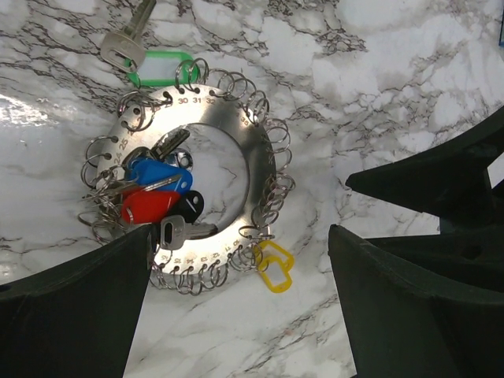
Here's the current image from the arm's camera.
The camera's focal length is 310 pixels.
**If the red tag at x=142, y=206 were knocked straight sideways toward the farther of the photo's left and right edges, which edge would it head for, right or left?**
Right.

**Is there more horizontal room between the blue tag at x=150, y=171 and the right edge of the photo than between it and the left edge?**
Yes.

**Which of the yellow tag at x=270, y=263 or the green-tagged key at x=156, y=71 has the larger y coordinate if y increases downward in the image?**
The yellow tag.

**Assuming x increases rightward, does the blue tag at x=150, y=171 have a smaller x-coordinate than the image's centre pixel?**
Yes.

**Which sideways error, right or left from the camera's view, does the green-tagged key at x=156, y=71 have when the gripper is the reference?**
Left.

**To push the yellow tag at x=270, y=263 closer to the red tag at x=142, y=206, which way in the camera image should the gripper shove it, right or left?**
Left.

